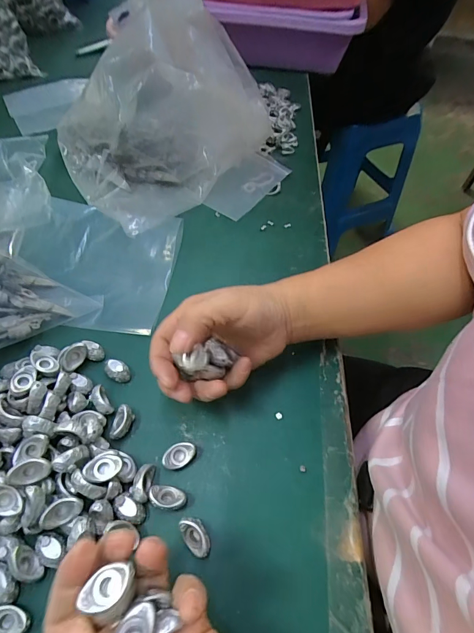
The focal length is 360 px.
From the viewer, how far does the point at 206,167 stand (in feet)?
1.467

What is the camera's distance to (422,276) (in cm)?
28.9

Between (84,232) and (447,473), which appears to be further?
(84,232)

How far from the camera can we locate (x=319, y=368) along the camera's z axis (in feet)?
1.086

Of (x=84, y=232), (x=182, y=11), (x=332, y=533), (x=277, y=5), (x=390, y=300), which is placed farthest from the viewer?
(x=277, y=5)

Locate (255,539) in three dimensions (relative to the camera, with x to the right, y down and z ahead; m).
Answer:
(0.013, 0.158, 0.254)

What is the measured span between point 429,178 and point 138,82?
4.951 ft

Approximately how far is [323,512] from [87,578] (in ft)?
0.540

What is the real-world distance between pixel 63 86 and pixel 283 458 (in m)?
0.658

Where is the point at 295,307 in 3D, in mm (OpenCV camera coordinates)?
(47, -7, 287)

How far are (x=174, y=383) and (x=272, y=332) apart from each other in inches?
3.33

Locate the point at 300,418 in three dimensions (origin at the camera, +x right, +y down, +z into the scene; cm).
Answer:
(5.4, 8.6, 30.5)

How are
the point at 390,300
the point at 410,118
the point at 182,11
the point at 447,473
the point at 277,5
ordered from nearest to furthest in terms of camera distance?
the point at 447,473, the point at 390,300, the point at 182,11, the point at 277,5, the point at 410,118

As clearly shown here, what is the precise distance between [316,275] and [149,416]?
0.607 feet

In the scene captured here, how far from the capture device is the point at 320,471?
0.918 feet

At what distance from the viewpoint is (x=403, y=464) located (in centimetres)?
28.0

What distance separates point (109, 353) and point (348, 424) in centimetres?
22.3

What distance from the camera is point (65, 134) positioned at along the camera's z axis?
0.485 m

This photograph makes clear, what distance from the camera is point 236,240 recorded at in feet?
1.391

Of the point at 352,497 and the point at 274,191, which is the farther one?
the point at 274,191

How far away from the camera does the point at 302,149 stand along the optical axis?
0.526 metres

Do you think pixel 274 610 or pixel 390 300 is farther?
pixel 390 300

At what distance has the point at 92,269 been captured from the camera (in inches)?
15.22
